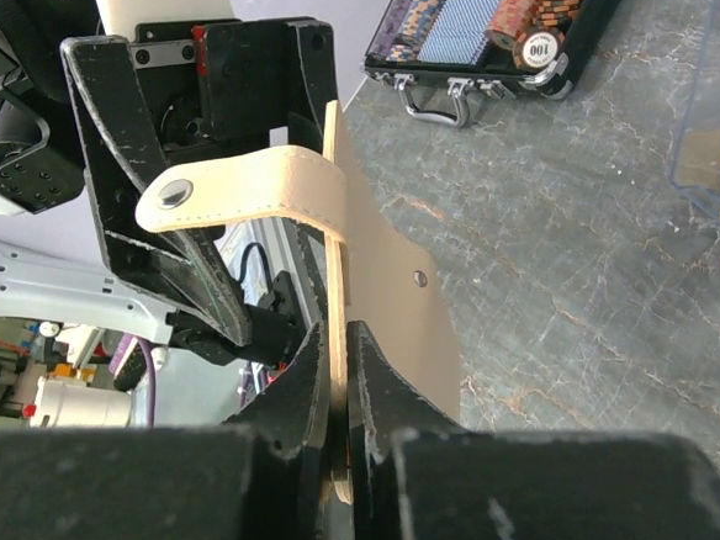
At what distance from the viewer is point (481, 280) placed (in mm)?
433

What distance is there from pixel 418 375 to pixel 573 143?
0.300m

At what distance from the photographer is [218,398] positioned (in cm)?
73.4

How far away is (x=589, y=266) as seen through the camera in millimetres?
361

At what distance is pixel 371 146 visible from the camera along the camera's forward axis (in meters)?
0.630

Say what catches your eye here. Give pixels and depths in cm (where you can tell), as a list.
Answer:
- chip case (480, 22): 48.9 cm
- clear sleeve (708, 109)

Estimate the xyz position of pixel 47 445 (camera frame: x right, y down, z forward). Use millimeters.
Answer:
(-19, 11, 32)

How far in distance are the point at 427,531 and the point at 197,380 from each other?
0.837 m

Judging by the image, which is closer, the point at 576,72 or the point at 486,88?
the point at 576,72

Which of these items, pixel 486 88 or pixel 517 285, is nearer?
pixel 517 285

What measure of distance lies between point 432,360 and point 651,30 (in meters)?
0.334

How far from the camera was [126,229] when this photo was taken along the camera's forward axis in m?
0.221

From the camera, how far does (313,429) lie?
0.075m

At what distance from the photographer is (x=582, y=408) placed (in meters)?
0.335

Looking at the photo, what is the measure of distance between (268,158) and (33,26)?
0.199 m

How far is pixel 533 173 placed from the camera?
0.424 meters

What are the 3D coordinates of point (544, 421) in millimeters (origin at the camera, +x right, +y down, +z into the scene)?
(121, 99, 352)

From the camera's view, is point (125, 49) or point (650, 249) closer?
point (125, 49)
